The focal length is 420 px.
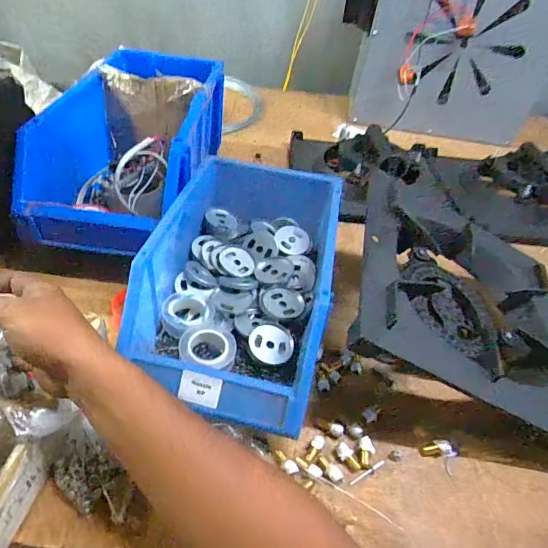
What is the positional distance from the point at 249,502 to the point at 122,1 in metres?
1.414

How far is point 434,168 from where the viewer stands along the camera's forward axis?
3.212 feet

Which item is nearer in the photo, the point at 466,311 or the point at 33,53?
the point at 466,311

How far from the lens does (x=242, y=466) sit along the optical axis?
0.298 m

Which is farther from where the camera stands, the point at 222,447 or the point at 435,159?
the point at 435,159

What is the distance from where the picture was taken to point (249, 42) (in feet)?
4.103

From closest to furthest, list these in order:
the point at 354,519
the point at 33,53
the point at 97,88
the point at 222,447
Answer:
the point at 222,447 → the point at 354,519 → the point at 97,88 → the point at 33,53

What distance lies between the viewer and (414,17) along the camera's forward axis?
0.932 metres

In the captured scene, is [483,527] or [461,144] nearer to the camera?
[483,527]

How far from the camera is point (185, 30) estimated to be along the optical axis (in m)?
1.276

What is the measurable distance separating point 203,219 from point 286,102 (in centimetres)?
72.2

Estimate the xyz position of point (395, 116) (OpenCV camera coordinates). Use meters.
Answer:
(0.273, -0.359, 0.998)

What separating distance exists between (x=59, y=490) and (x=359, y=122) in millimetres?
1023

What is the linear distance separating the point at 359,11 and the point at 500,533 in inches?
41.35

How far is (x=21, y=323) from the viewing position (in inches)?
11.53

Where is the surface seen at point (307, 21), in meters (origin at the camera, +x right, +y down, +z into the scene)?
(0.087, -0.686, 1.180)

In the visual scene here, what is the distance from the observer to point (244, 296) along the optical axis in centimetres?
52.6

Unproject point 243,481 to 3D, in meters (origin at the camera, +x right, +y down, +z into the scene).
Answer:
(-0.023, 0.148, 0.294)

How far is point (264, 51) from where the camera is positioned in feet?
4.089

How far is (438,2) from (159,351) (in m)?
0.924

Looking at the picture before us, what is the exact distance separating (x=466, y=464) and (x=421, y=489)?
59 mm

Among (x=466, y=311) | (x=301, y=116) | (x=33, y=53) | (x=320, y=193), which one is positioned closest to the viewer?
(x=466, y=311)

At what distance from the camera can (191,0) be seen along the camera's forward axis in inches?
48.39
